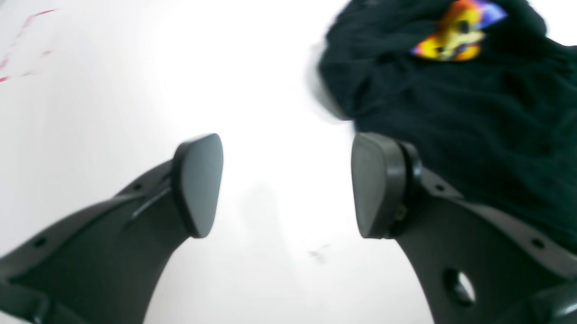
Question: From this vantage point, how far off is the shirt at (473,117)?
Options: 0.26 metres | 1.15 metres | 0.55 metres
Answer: 0.26 metres

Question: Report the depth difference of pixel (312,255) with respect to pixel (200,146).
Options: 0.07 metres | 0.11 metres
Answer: 0.11 metres

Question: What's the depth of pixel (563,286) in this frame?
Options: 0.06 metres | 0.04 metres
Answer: 0.04 metres

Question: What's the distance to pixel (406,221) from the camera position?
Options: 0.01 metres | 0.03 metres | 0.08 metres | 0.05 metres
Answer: 0.08 metres

